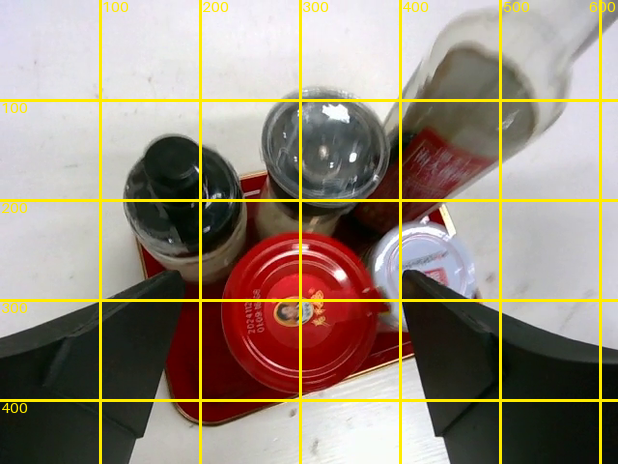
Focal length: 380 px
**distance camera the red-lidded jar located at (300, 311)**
Its depth is about 15.5 centimetres.

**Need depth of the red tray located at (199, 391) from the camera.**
It's 26.3 centimetres away.

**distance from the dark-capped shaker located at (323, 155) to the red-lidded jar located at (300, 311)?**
That's roughly 7.4 centimetres.

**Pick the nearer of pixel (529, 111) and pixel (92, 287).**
Pixel (529, 111), it seems.

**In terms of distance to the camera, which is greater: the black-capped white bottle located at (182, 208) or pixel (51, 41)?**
I'd go with pixel (51, 41).

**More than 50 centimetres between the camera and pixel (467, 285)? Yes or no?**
No.

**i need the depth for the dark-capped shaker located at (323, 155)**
17.8 centimetres or so.

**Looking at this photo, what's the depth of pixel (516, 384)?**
Looks like 6.9 centimetres.

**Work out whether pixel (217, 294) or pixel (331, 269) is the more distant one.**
Pixel (217, 294) is further.

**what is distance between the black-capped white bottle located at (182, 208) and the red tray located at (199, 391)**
Estimated: 15.1 centimetres.

